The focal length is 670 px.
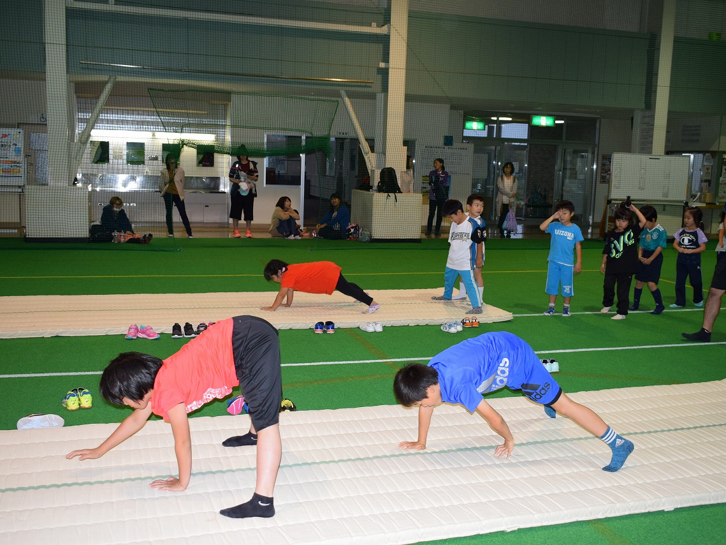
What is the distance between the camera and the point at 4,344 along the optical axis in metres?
6.28

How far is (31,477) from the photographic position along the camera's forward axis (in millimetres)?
3642

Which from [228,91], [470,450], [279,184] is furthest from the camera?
[279,184]

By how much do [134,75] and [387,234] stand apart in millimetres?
6515

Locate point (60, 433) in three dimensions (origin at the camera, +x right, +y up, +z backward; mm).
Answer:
(-1905, -1015, -4205)

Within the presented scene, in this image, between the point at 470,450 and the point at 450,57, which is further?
the point at 450,57

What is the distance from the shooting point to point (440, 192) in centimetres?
1680

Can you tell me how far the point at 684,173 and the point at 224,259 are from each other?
40.3ft

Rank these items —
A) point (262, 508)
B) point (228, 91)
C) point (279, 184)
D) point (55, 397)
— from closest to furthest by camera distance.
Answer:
point (262, 508) < point (55, 397) < point (228, 91) < point (279, 184)

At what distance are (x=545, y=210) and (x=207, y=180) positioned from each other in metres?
11.1

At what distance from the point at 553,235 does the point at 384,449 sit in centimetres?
473

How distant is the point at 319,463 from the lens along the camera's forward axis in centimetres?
397

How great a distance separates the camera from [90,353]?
6.12 meters

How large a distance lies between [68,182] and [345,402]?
11012 millimetres

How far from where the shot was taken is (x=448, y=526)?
129 inches

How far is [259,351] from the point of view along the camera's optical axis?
10.9 feet

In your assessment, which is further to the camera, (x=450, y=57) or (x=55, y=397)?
(x=450, y=57)

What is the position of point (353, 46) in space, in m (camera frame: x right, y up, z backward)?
(-0.22, 5.19, -15.32)

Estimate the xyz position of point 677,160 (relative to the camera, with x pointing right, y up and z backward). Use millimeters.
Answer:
(8151, 2896, -17176)

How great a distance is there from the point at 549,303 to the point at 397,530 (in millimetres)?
6248

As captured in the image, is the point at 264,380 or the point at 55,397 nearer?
the point at 264,380

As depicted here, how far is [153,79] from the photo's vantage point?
14.4m

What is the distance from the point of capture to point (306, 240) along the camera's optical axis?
1540 centimetres
